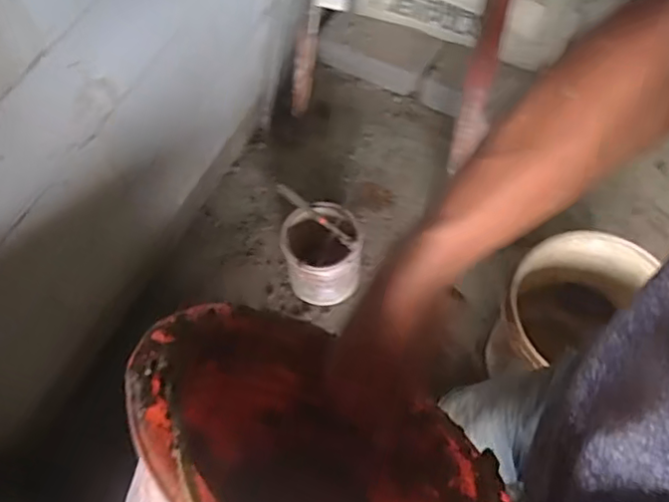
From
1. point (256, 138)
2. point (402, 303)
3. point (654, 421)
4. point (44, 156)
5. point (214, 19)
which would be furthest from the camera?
point (256, 138)

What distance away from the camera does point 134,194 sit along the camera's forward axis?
1516mm

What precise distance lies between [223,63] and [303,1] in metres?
0.256

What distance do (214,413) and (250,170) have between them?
1238 millimetres

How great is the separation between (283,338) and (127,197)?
43.29 inches

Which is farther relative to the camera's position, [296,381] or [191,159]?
[191,159]

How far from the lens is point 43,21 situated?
0.980m

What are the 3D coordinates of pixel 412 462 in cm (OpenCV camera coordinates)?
(6.4, 17.3, 51.0)

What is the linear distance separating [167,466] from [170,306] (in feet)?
4.305

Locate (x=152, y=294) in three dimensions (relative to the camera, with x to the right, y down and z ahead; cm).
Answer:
(-45.5, 10.8, 155.0)

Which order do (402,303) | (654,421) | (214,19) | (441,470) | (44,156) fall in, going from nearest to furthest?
(654,421)
(402,303)
(441,470)
(44,156)
(214,19)

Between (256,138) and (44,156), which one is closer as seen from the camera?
(44,156)

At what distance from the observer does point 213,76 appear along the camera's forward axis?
1.579m

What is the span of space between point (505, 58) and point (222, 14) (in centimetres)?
74.3

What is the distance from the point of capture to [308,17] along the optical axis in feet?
5.284

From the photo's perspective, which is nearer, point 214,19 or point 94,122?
point 94,122

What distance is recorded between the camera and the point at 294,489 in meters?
0.541

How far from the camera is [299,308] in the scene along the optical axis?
1.529 metres

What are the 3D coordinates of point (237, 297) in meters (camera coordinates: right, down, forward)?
(-0.254, 0.121, 1.623)

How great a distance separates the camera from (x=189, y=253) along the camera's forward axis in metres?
1.623

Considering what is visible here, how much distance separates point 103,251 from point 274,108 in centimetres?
59.9

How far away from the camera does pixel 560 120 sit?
36.6cm

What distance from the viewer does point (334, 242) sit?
1402 millimetres
